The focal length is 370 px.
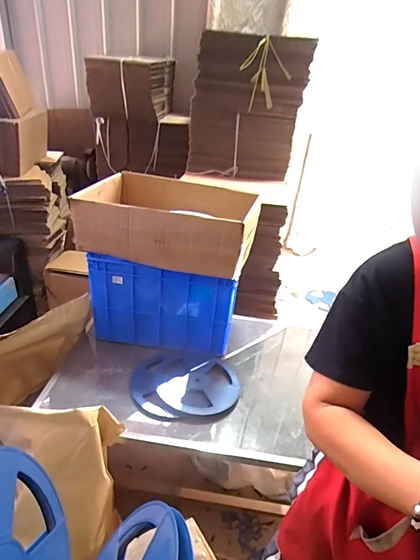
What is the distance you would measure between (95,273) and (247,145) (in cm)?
101.1

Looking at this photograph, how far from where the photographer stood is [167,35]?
2.13 meters

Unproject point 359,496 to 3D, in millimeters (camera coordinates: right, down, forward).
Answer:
(255, 371, 617)

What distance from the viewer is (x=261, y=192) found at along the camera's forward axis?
1.93 m

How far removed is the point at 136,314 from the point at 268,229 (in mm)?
666

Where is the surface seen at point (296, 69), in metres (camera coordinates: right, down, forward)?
(0.366, -0.889, 1.654)

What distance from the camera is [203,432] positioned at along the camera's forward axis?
1167 mm

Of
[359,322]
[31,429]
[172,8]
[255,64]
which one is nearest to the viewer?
[359,322]

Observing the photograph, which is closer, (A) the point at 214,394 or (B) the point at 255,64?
(A) the point at 214,394

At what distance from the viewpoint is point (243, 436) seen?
3.856 ft

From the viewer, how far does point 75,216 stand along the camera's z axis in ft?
4.18

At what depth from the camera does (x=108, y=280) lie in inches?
54.01

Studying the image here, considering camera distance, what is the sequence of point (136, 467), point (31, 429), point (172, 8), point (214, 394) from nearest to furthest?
point (31, 429) < point (214, 394) < point (136, 467) < point (172, 8)

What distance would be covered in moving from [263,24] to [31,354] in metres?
1.93

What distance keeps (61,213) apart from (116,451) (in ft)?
4.38

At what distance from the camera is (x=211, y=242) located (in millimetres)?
1224

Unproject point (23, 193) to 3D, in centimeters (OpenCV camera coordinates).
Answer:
(-86.8, -39.7, 171.0)

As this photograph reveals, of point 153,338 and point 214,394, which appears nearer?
point 214,394

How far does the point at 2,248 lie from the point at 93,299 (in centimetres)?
67.7

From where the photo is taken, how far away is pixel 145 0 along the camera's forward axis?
1.84m

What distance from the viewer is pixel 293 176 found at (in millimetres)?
2465

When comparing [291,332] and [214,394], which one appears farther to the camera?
[291,332]

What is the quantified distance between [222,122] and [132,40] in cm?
87.9
